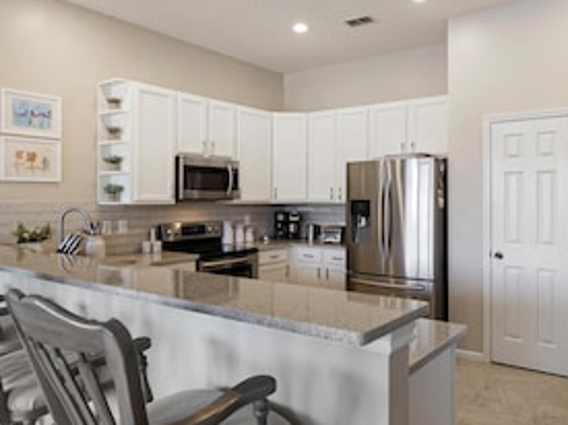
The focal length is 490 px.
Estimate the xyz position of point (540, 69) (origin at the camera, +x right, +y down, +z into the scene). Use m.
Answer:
(2.05, -1.15, 3.73)

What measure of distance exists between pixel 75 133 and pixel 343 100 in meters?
3.02

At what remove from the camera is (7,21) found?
3.75m

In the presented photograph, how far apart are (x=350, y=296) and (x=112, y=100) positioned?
3.56 m

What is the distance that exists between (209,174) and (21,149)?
1646mm

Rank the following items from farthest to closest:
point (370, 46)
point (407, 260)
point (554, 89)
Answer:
point (370, 46)
point (407, 260)
point (554, 89)

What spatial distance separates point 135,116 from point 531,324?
3699 mm

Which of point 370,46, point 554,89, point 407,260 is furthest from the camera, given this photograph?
point 370,46

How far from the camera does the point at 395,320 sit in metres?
1.24

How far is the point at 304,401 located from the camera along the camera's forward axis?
1.48 m

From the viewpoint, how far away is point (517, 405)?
330cm

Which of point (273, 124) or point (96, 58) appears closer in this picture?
point (96, 58)

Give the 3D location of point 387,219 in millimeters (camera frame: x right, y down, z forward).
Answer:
(954, 53, 4439)

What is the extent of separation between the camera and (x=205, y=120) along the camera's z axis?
16.1 ft

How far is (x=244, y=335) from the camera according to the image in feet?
5.35

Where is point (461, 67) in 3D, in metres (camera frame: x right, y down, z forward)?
(1.56, -1.28, 4.13)

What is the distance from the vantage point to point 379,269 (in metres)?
4.51

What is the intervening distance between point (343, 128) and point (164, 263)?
2418 mm

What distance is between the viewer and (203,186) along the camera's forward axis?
485 cm

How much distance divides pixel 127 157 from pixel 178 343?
9.24 ft

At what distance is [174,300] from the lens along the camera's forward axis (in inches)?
58.8

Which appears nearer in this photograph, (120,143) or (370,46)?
(120,143)

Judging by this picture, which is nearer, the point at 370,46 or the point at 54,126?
the point at 54,126
